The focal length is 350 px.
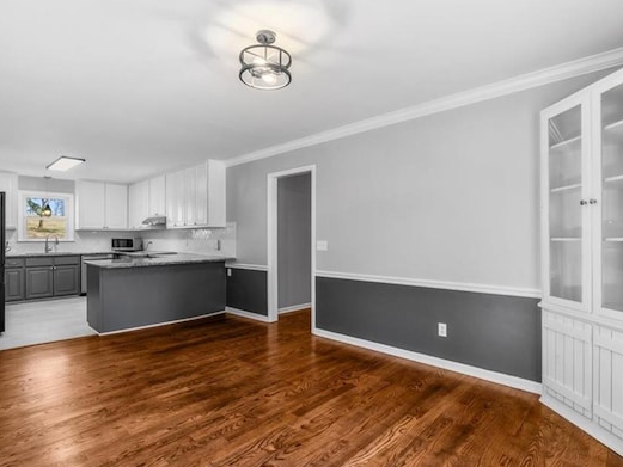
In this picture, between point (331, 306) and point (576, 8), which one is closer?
point (576, 8)

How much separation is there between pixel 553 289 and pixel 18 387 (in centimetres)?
430

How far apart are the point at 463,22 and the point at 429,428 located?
2.58 meters

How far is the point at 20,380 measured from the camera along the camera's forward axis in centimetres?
293

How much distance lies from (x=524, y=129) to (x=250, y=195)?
145 inches

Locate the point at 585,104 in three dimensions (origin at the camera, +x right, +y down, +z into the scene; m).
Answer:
(1.79, -0.84, 2.31)

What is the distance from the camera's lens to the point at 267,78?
7.46ft

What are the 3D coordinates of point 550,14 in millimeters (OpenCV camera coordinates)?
(1396, -1281, 2061)

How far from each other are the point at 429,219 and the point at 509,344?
1.28m

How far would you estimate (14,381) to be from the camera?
290 cm

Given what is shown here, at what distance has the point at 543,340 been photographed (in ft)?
8.85

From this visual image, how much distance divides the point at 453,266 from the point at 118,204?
294 inches

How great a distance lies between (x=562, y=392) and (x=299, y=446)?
1.87 m

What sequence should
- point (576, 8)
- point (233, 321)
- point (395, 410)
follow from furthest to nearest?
1. point (233, 321)
2. point (395, 410)
3. point (576, 8)

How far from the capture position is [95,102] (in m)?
3.24

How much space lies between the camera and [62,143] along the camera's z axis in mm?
4670

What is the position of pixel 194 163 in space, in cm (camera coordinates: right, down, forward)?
(-205, -123, 595)

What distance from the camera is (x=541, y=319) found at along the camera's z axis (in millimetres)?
2793

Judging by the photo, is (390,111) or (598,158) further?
(390,111)

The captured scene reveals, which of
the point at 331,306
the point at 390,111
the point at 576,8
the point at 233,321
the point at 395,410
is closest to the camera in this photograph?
the point at 576,8

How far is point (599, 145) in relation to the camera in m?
2.25

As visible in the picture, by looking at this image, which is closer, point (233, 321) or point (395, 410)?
point (395, 410)

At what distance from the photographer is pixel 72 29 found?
2076 mm
